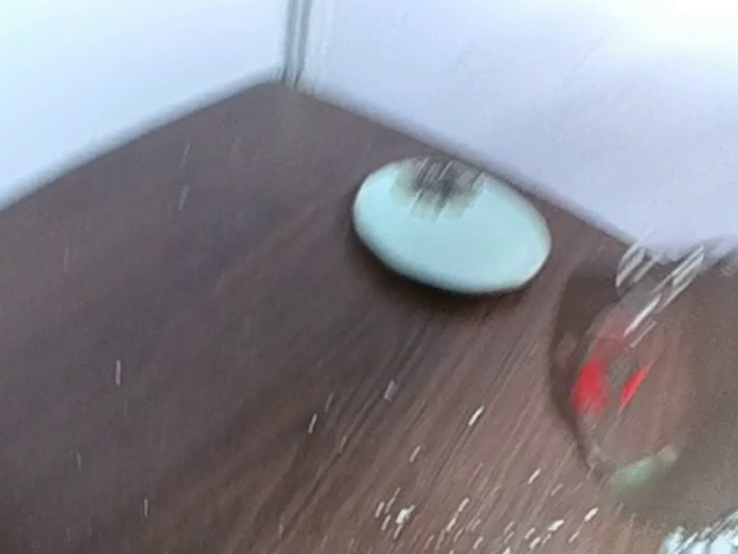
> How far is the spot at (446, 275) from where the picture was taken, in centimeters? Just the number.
48.4
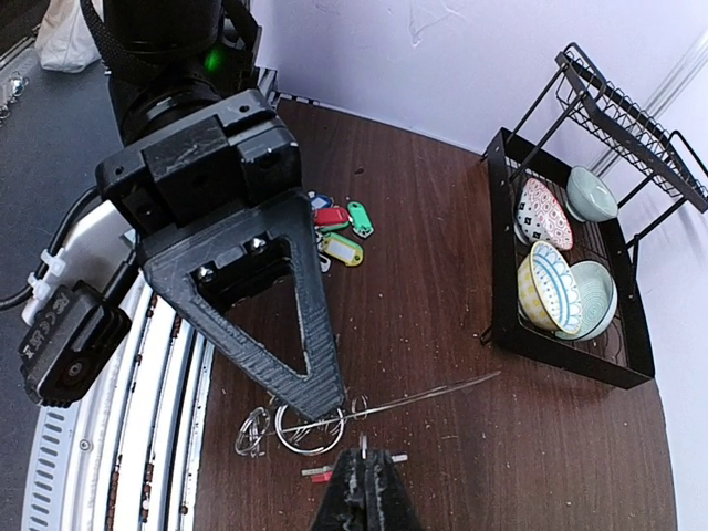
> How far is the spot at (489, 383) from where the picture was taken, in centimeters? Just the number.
40.1
